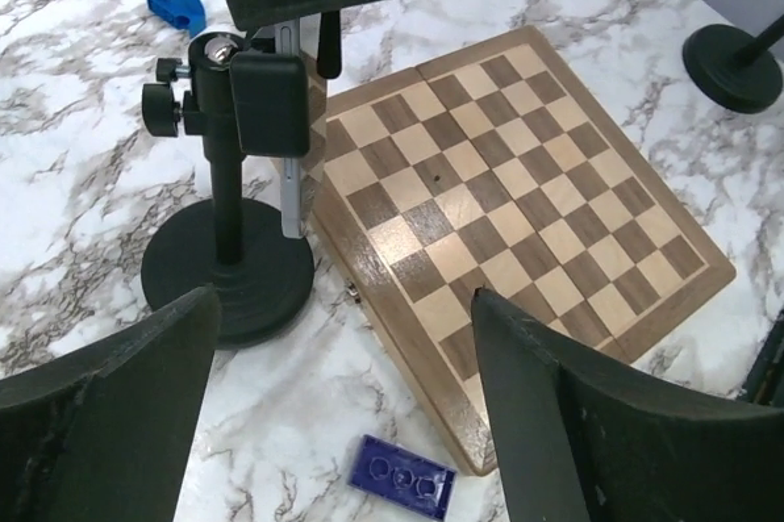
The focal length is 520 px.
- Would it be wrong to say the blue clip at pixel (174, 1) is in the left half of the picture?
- no
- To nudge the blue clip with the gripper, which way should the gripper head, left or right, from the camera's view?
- left
